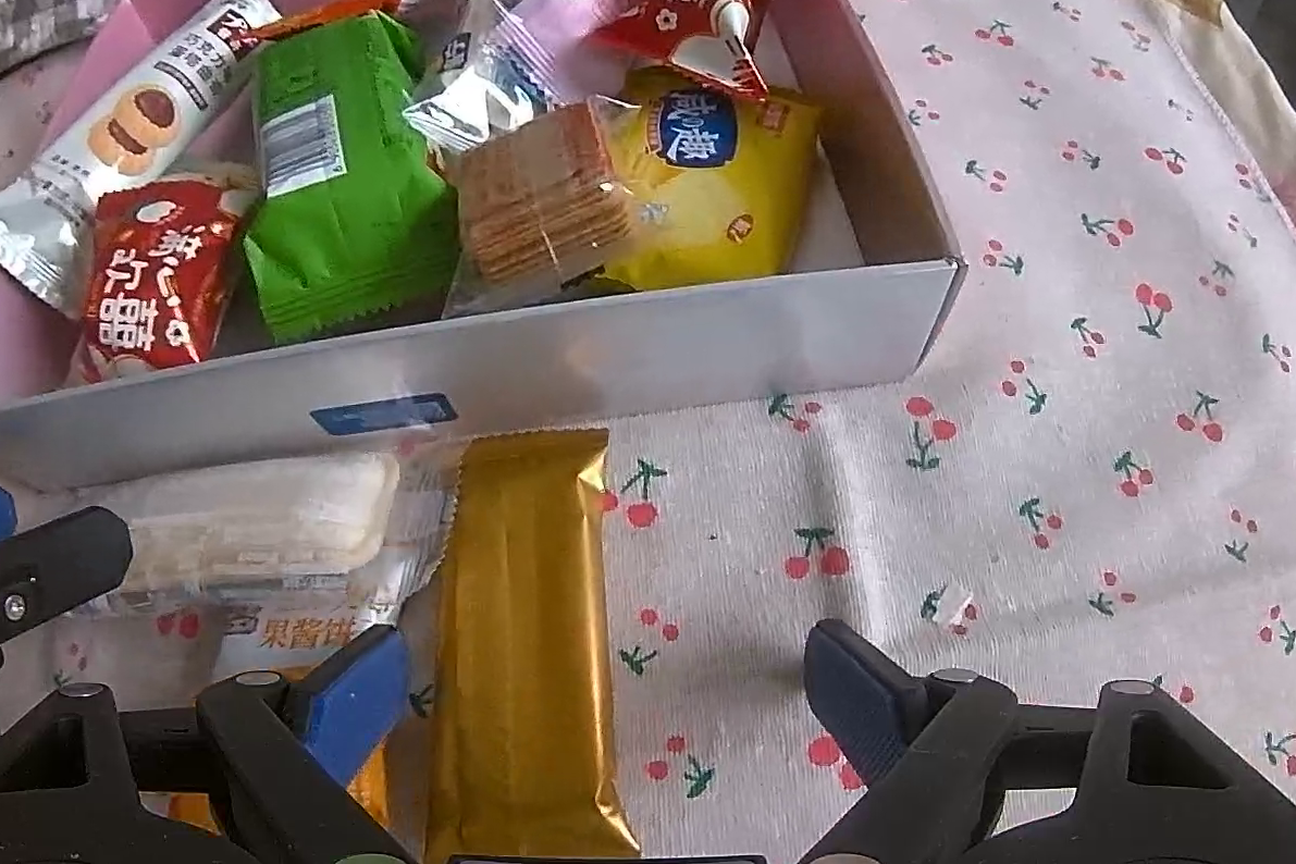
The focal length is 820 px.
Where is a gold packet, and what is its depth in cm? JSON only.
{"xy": [520, 781], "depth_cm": 14.2}
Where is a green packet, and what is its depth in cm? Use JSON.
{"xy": [350, 231], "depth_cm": 17.8}
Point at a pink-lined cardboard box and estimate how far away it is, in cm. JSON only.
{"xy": [859, 320], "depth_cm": 16.1}
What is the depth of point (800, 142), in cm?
19.7
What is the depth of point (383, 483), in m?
0.17
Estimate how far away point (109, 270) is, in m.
0.17
